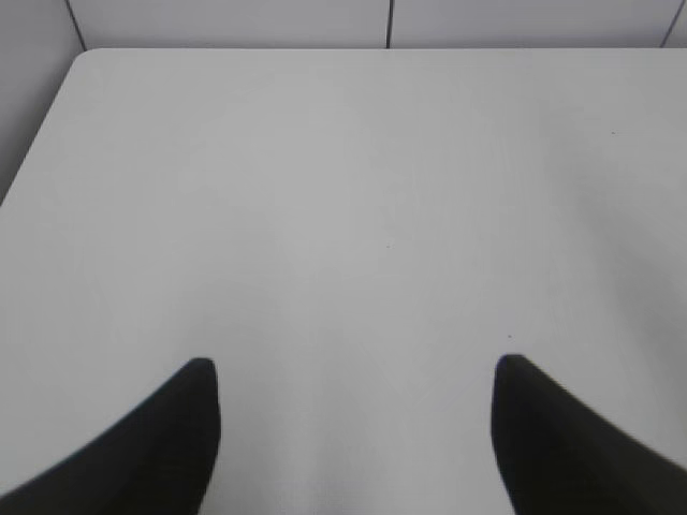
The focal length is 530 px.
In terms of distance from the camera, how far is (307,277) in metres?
0.411

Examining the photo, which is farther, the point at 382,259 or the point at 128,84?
the point at 128,84

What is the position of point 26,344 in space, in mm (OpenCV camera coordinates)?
(-219, 72, 368)

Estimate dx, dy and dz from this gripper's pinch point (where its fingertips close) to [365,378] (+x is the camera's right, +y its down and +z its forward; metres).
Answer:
(0.012, 0.058, 0.237)

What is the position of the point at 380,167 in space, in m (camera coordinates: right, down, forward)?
(0.035, -0.068, 0.496)

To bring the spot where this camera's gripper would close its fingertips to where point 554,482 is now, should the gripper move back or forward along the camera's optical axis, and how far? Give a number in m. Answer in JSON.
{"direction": "back", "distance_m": 0.030}

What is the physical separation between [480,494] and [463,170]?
284 mm

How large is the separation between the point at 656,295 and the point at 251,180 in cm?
34.3

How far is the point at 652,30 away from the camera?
62.5 cm

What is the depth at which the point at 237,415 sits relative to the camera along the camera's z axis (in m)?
0.340

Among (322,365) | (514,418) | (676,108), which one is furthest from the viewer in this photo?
(676,108)

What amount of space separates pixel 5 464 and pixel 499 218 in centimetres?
39.2

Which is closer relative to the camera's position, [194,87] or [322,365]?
[322,365]

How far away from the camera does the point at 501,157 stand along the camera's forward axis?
508 mm

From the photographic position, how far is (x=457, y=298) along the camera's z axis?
399 mm

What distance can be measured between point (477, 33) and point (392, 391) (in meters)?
0.457

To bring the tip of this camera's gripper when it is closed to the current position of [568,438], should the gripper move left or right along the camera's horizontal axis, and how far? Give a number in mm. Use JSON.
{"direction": "right", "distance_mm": 33}

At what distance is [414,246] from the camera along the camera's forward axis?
0.433 meters

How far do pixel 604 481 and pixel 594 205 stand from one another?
0.437m

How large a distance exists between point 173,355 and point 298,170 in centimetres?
20.7

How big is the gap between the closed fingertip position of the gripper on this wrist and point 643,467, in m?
0.059

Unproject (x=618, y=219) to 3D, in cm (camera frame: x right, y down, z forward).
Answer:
(23.4, -1.8, 45.3)

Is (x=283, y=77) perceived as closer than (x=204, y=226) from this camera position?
No

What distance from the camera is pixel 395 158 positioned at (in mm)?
505

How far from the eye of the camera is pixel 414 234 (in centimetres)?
44.1

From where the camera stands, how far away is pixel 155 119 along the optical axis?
53.9 cm

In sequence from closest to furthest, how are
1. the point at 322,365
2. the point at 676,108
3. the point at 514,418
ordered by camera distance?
the point at 514,418, the point at 322,365, the point at 676,108
